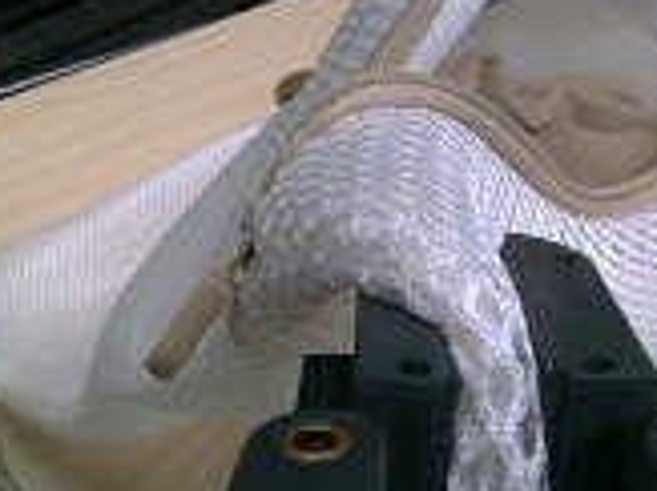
(1) Hey, which is nearer the camera, the spot at pixel (489, 295) or the spot at pixel (538, 263)?
Solution: The spot at pixel (489, 295).
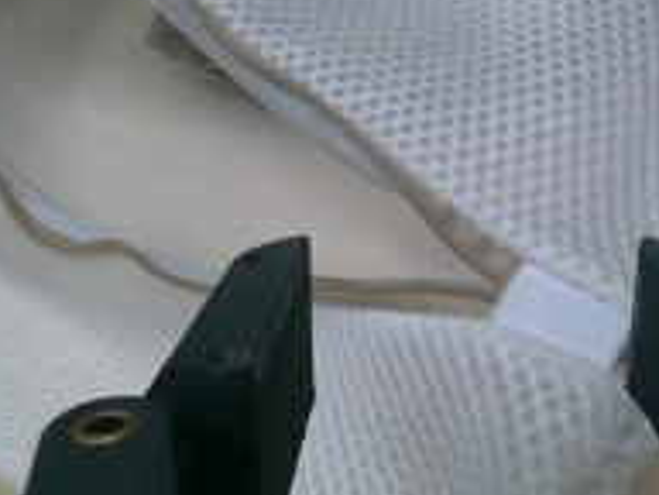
(2) Hey, which is nearer the camera, the spot at pixel (166, 242) or the spot at pixel (303, 366)?
Solution: The spot at pixel (303, 366).
